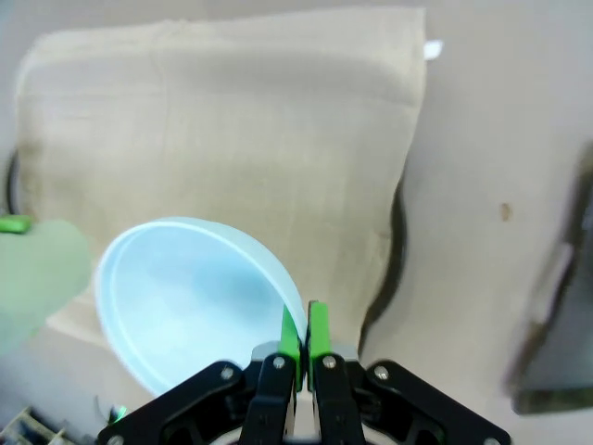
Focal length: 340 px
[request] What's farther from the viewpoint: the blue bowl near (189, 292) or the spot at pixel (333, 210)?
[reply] The spot at pixel (333, 210).
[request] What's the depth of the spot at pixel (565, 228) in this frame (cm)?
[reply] 23.7 centimeters.
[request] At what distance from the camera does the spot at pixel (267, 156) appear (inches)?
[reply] 10.1 inches.
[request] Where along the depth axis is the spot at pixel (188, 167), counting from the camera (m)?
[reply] 0.270 meters.
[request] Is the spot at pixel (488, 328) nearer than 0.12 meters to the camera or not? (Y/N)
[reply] N.
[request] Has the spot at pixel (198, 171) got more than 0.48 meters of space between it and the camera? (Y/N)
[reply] N.
